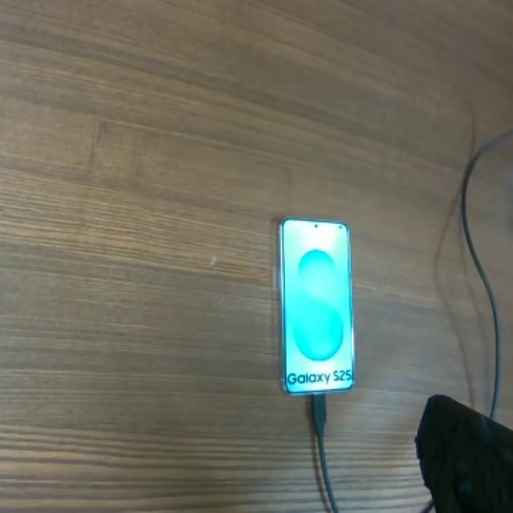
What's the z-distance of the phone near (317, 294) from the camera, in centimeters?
Approximately 39.3 cm.
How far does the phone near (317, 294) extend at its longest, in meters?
Approximately 0.144 m.
